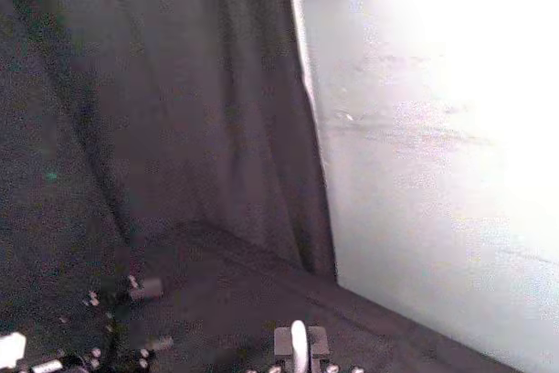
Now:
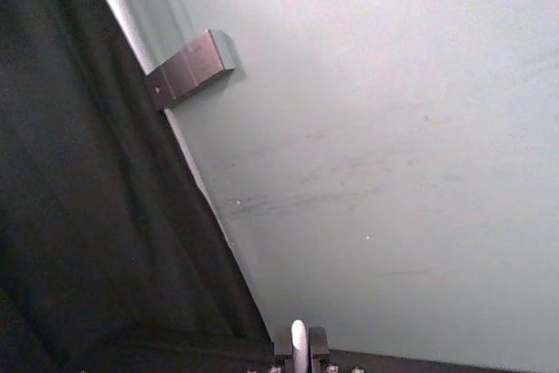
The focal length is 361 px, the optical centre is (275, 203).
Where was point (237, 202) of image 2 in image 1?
[348, 117]
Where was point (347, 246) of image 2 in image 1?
[474, 207]
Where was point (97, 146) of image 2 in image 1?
[203, 9]
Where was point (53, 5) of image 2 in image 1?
out of view
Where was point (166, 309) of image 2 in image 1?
[238, 213]
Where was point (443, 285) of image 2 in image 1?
out of view
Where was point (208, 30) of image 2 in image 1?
out of view
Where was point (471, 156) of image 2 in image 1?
out of view
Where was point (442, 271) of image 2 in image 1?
out of view
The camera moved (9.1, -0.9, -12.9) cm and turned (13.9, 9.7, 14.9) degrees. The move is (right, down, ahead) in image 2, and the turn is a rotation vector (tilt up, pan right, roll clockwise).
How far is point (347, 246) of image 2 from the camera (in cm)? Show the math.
In image 1: (474, 207)
Lens distortion: small
Without the rotation = (474, 207) rotated by (-13.9, -9.7, -14.9) degrees = (409, 251)
Shift in x = 409 - 347 = 62 px
Pixels from centre = 409 - 275 = 134 px
Depth = (focal length · move right - pixels from centre · move ahead) / shift = (361 · 9.1 - 134 · (-12.9)) / 62 = (3285.1 - (-1728.6)) / 62 = 5013.7 / 62 = 80.9 cm
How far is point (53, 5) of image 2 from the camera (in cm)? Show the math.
In image 1: out of view, so can't triangulate
Depth by eye ≈ 81.1 cm
